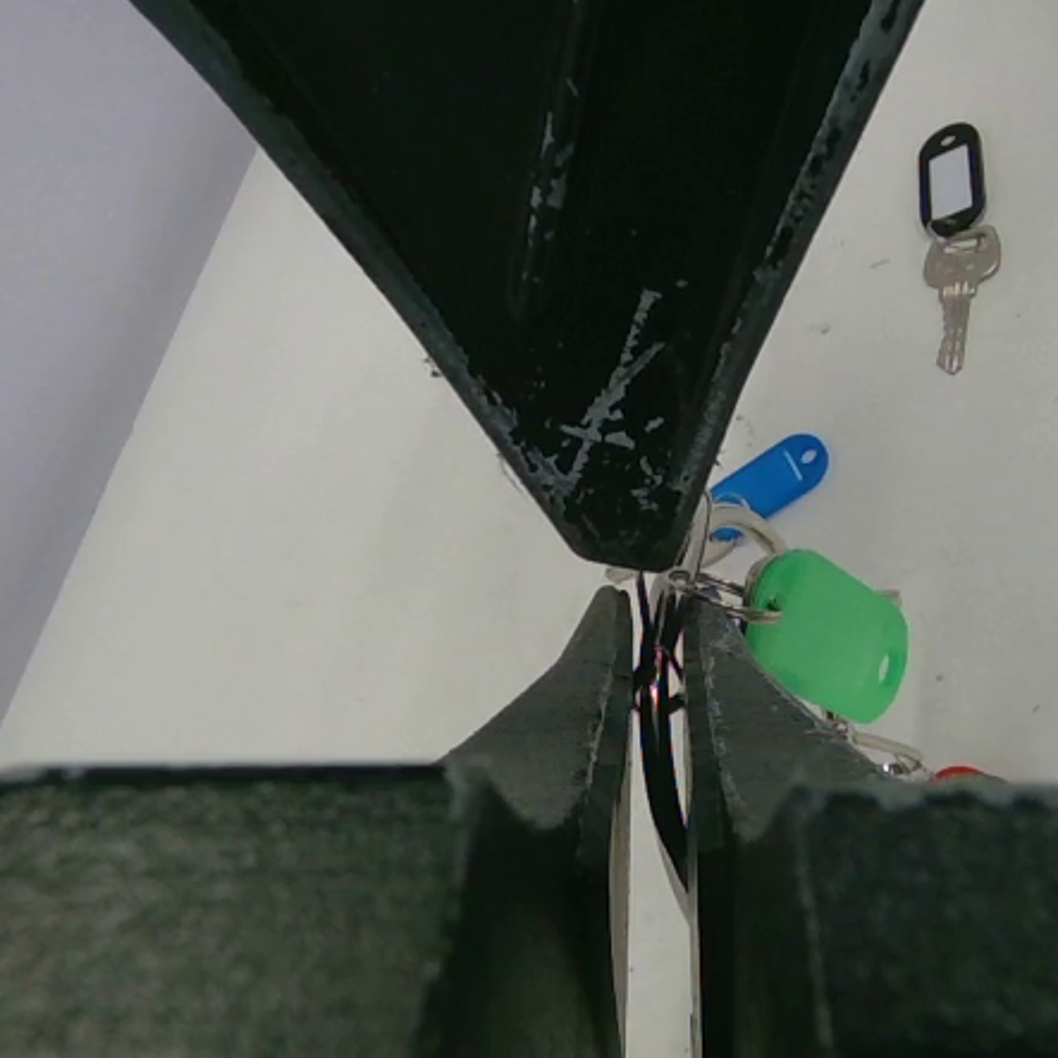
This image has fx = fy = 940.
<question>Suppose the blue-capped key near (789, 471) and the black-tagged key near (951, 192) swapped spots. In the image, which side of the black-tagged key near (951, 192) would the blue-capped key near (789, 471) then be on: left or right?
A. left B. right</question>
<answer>B.</answer>
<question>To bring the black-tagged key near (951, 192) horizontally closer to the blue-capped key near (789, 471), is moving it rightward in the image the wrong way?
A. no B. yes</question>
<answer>B.</answer>
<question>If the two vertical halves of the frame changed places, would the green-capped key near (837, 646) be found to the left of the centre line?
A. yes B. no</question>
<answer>A.</answer>
